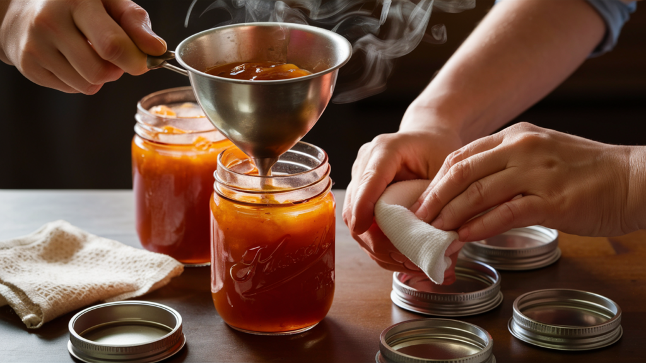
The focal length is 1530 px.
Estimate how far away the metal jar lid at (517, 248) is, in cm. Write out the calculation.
Edge pixels: (460, 254), (558, 238)
Actual span ≈ 7.2 cm
Apparent span = √((558 - 460)² + (254 - 238)²) = 99 px
Distance = focal length × actual span / apparent span = 1530 × 7.2 / 99 = 111.3 cm
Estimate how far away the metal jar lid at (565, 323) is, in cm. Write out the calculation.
Edge pixels: (507, 322), (621, 322)
Actual span ≈ 7.5 cm
Apparent span = 621 - 507 = 114 px
Distance = focal length × actual span / apparent span = 1530 × 7.5 / 114 = 100.7 cm
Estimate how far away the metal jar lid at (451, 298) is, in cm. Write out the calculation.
Edge pixels: (390, 295), (500, 283)
Actual span ≈ 7.5 cm
Apparent span = √((500 - 390)² + (295 - 283)²) = 111 px
Distance = focal length × actual span / apparent span = 1530 × 7.5 / 111 = 103.4 cm
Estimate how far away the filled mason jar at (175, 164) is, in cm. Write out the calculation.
Edge pixels: (190, 86), (158, 252)
Actual span ≈ 12.3 cm
Apparent span = √((190 - 158)² + (252 - 86)²) = 169 px
Distance = focal length × actual span / apparent span = 1530 × 12.3 / 169 = 111.4 cm
